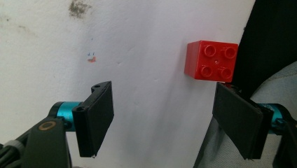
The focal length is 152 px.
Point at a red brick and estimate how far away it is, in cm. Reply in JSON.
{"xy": [211, 61], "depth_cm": 12.1}
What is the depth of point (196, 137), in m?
0.17
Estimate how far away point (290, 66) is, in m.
0.22
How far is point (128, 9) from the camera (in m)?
0.15
